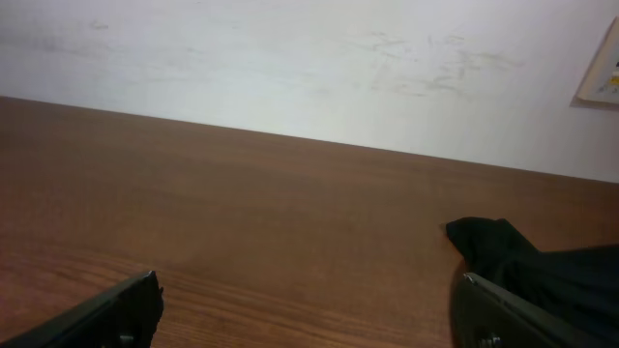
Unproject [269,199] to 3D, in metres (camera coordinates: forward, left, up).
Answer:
(0.443, 0.053, -0.038)

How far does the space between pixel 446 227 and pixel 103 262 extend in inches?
15.97

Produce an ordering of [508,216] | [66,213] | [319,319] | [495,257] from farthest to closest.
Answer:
[508,216] > [66,213] > [495,257] > [319,319]

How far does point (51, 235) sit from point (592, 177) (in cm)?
84.8

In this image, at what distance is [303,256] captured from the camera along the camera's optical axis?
350 millimetres

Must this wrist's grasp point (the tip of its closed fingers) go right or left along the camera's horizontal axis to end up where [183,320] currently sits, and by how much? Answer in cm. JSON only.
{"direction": "left", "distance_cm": 10.7}

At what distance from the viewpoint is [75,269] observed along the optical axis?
0.310 m

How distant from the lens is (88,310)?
0.066 m

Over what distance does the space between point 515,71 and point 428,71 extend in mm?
137

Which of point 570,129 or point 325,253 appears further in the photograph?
point 570,129

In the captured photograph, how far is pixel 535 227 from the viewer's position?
432mm

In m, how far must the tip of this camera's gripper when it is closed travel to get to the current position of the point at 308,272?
0.246

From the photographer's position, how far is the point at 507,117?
0.553m

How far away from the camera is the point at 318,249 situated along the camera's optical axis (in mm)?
362

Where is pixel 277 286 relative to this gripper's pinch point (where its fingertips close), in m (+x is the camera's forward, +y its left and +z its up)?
(0.216, 0.029, -0.078)

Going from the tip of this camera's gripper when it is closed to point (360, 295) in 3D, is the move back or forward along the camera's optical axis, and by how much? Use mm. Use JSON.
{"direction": "forward", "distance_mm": 214}

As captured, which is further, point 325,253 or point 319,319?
point 325,253

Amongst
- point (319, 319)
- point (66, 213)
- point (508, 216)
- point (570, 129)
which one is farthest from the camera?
point (570, 129)

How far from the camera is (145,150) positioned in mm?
543

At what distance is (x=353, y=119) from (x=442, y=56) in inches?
7.28

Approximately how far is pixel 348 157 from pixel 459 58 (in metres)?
0.249

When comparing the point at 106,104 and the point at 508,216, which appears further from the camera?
the point at 106,104

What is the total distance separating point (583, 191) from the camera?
0.533m

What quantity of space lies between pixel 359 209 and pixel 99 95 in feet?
2.004

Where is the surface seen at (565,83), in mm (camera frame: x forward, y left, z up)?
(510, -425, 147)

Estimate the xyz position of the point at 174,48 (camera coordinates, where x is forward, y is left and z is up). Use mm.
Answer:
(597, 253, 237)

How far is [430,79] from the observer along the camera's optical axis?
0.547 m
